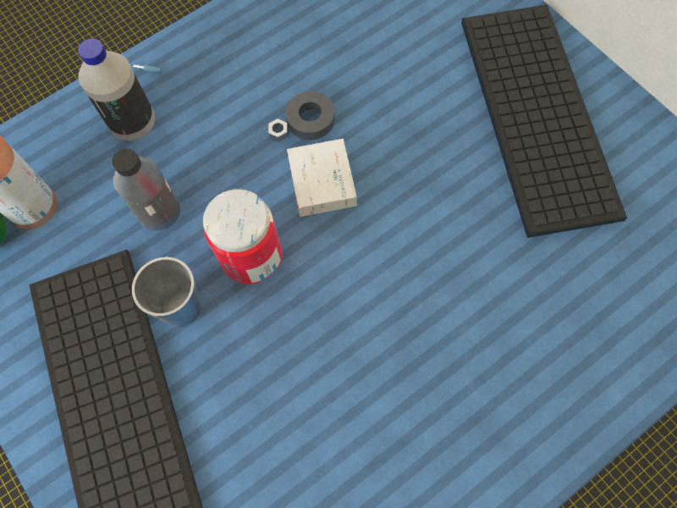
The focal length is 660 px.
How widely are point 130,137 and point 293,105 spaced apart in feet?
0.766

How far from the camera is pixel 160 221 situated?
0.859m

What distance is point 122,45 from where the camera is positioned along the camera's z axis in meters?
1.839

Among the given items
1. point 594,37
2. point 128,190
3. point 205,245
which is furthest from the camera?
point 594,37

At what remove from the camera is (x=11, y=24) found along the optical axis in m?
1.881

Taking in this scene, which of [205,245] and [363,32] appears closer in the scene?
[205,245]

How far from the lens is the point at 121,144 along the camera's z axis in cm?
93.4

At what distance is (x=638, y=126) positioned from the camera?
91.5 centimetres

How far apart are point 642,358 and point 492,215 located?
0.252m

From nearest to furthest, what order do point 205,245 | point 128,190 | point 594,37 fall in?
point 128,190 → point 205,245 → point 594,37

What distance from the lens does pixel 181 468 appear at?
752 mm

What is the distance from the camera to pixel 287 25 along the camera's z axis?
3.291 feet

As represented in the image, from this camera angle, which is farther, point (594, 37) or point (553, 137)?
point (594, 37)

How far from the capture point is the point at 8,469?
142.0 cm

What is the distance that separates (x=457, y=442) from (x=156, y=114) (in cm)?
60.9

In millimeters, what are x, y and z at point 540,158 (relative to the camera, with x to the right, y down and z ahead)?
(271, -128, 886)

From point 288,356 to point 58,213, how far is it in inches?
14.81

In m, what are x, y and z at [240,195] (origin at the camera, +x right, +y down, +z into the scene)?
(-0.113, -0.068, 0.762)

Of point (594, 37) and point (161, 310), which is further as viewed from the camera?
point (594, 37)

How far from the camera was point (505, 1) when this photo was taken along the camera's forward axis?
100.6 cm

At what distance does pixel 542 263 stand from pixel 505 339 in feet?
0.375

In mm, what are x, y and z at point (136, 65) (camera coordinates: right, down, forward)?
(-299, -279, 977)

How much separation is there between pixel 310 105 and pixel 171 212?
24.8 cm
